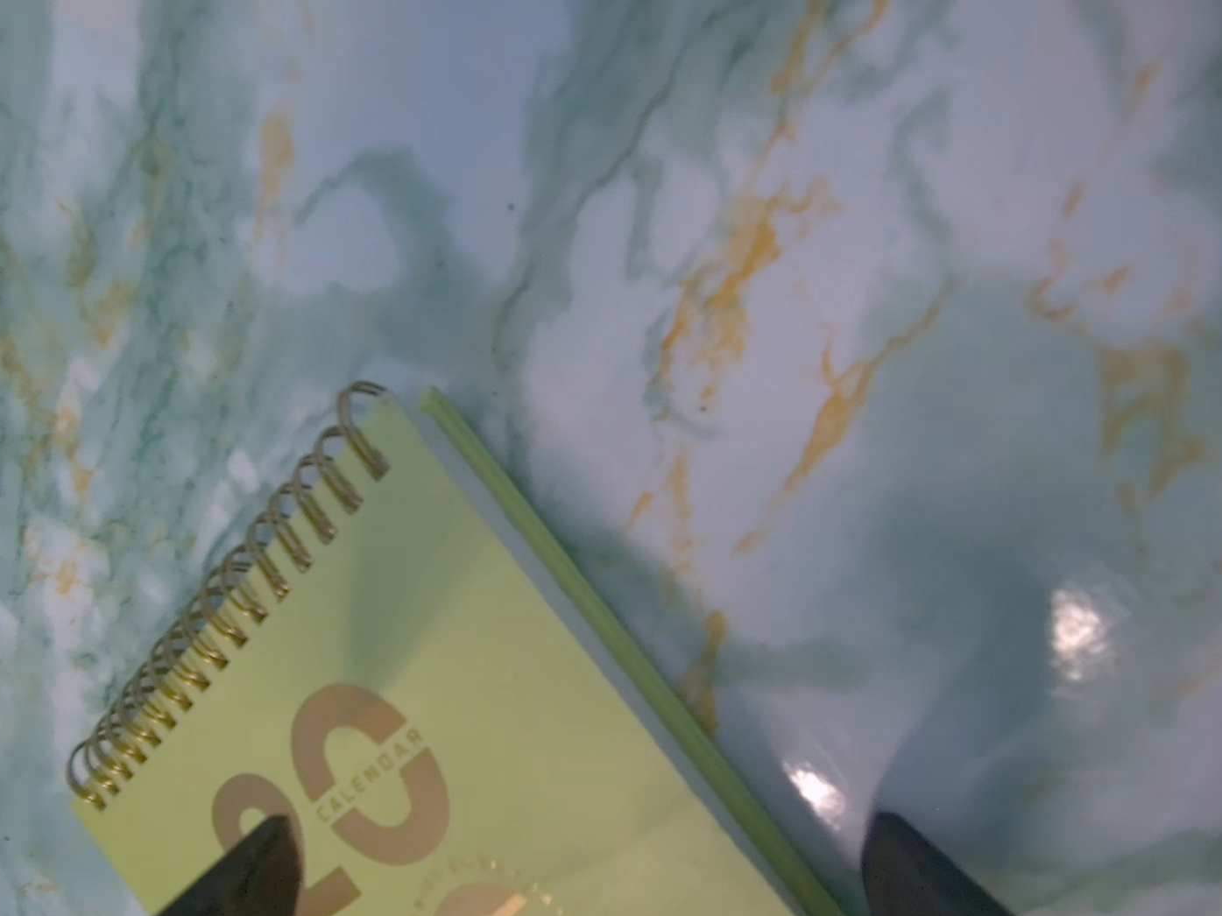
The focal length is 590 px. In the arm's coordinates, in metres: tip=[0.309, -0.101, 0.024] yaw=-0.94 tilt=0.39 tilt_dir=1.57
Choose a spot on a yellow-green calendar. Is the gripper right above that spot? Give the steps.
Yellow-green calendar: at (474, 621)
Going straight down, the gripper lands at: (572, 839)
Gap right in the picture ≈ -0.017 m
Gap up in the picture ≈ 0.033 m
Picture right, in the arm's axes = (cos(yaw), sin(yaw)) = (cos(-0.94), sin(-0.94)) = (0.590, -0.808)
Picture up, in the arm's axes = (-sin(yaw), cos(yaw)) = (0.808, 0.590)
Move = gap right · picture right + gap up · picture up = -0.017 · (0.590, -0.808) + 0.033 · (0.808, 0.590) = (0.017, 0.033) m
Target = tip + move = (0.309, -0.101) + (0.017, 0.033) = (0.326, -0.068) m
Length of the move = √(0.017² + 0.033²) = 0.037 m
Lined up (within 0.02 m)? 0.037 ≥ 0.02, so no
